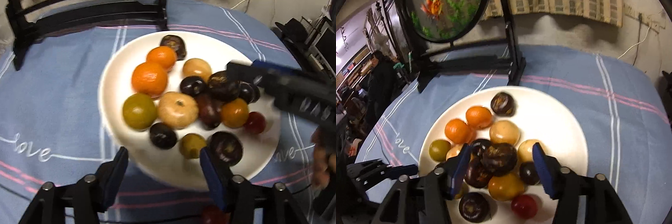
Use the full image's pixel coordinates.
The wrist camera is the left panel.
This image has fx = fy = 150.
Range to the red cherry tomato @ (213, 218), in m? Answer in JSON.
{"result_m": 0.117}
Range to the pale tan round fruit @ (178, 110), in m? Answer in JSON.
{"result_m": 0.160}
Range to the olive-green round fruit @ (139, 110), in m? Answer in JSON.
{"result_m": 0.151}
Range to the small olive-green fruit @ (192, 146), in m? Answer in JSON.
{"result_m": 0.148}
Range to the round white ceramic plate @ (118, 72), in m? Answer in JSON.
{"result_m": 0.196}
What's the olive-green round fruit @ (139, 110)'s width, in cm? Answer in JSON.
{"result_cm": 3.5}
